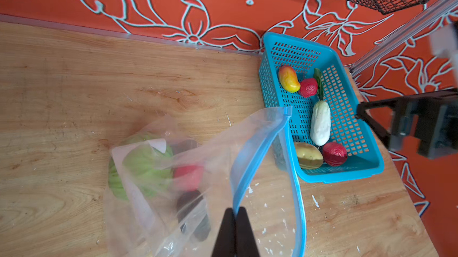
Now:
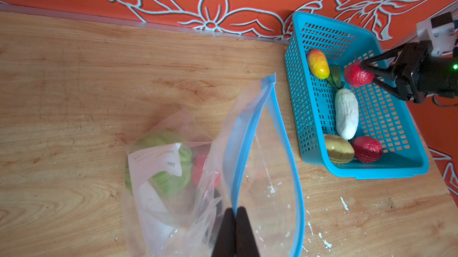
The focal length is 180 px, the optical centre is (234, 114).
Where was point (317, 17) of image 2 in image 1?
[286, 37]
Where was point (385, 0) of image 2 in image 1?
[346, 22]
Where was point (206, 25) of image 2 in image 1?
[188, 38]
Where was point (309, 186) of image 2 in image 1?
[283, 186]
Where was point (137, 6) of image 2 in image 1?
[122, 19]
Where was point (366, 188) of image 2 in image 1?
[335, 187]
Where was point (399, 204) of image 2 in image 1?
[363, 200]
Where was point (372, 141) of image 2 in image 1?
[338, 147]
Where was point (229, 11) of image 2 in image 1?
[210, 26]
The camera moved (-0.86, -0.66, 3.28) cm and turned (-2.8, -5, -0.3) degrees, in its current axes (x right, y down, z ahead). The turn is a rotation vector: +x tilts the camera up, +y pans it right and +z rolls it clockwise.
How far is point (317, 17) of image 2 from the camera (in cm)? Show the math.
Same point in image 1: (286, 37)
Lens distortion: small, but non-square pixels can throw off triangulation
Depth by eye: about 43.3 cm
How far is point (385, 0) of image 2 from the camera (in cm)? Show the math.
Same point in image 1: (346, 22)
Lens distortion: small, but non-square pixels can throw off triangulation
Depth by eye: about 48.5 cm
